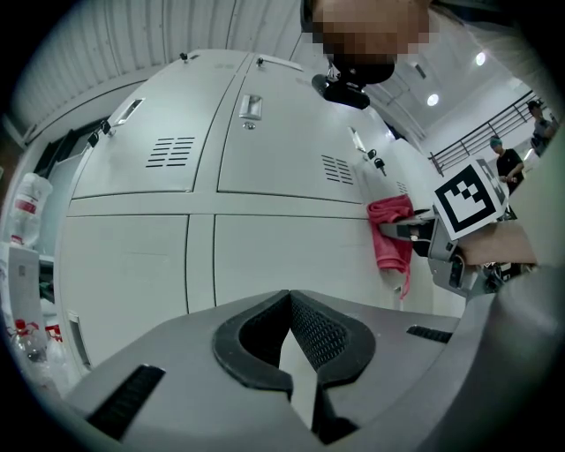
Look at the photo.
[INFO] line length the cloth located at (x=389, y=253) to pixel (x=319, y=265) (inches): 5.5
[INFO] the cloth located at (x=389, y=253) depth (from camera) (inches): 7.8
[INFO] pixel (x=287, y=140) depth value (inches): 8.6
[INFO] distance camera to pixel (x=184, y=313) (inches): 4.3
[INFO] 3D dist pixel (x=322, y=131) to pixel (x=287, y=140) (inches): 4.4
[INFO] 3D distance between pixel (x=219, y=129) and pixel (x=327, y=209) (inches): 8.9
